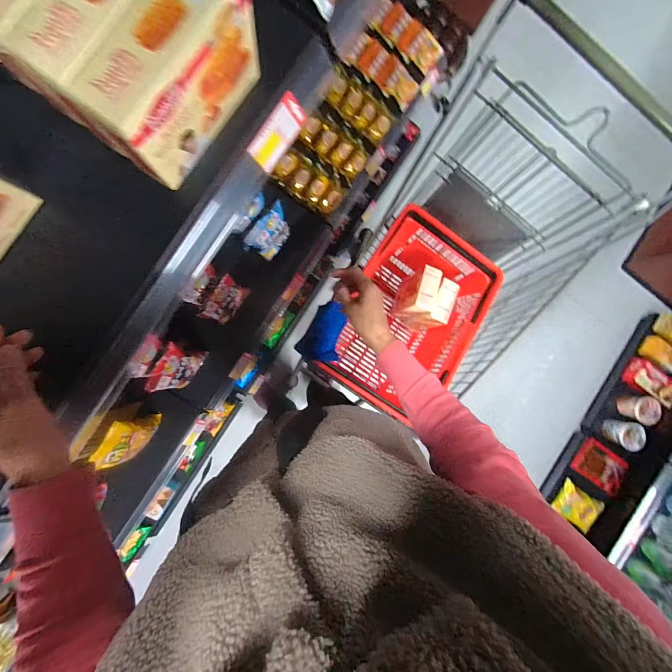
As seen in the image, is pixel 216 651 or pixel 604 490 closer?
pixel 216 651

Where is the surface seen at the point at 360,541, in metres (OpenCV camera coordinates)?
(0.018, 0.150, 0.229)

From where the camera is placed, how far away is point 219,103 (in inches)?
13.31

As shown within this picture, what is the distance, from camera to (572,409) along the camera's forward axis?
1511 mm

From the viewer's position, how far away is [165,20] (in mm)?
254

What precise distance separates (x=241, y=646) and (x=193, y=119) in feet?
1.407

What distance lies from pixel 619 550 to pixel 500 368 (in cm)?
92.8

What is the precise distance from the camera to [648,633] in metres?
0.155

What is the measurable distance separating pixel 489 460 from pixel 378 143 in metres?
0.943

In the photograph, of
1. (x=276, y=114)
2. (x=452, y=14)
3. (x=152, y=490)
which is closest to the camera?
(x=276, y=114)

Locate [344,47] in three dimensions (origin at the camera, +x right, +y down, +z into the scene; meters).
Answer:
(0.025, -0.836, 0.911)

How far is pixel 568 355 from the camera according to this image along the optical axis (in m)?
1.593

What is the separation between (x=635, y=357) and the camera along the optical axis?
56.33 inches

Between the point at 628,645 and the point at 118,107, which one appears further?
the point at 118,107

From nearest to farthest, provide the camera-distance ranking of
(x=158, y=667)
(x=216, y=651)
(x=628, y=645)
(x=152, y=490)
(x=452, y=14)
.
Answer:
(x=628, y=645) < (x=216, y=651) < (x=158, y=667) < (x=152, y=490) < (x=452, y=14)

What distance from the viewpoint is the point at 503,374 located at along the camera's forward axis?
185.7 centimetres

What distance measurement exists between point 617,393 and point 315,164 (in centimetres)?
156.1

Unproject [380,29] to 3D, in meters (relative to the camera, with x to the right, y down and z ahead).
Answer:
(0.132, -0.908, 0.930)

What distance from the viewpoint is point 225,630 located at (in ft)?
0.618

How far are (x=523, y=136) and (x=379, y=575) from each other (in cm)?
81.1

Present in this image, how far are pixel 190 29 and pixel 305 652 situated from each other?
43.5 centimetres

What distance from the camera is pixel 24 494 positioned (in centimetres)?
29.0

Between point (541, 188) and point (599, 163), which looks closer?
point (599, 163)
